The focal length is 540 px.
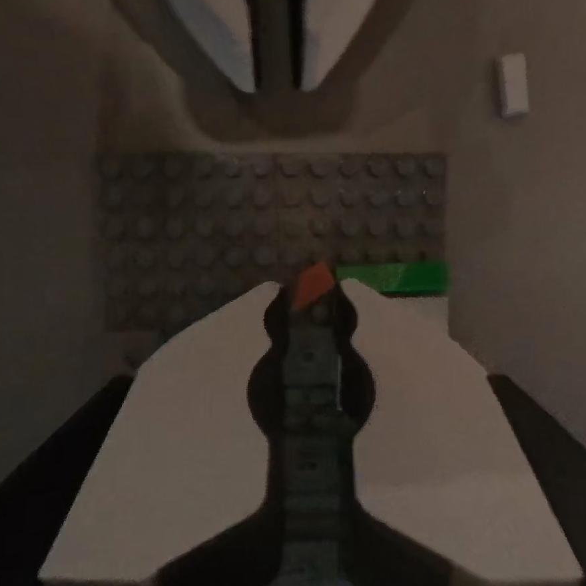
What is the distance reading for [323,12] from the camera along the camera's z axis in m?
0.119

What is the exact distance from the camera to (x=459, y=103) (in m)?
0.154

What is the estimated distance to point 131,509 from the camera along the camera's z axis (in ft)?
0.232

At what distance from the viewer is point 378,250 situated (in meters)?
0.152

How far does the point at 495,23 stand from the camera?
153 millimetres

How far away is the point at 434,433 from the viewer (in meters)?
0.081

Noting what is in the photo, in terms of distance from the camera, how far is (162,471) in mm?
76

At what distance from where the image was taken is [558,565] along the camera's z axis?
2.43 inches

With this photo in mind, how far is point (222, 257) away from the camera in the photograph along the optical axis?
15.4 centimetres
